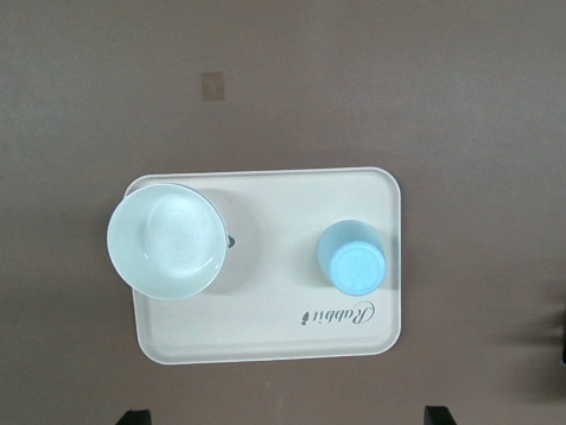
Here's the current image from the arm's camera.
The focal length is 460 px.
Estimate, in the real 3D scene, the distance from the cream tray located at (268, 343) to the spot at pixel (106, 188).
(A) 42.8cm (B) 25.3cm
(B)

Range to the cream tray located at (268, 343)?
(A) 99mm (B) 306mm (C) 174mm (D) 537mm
(D)

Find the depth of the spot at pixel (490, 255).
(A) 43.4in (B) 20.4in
(B)

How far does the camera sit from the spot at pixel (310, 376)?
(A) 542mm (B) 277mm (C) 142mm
(A)

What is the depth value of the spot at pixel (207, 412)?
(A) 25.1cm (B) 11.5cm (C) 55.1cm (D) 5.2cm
(C)

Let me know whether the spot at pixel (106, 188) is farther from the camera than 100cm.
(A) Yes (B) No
(B)

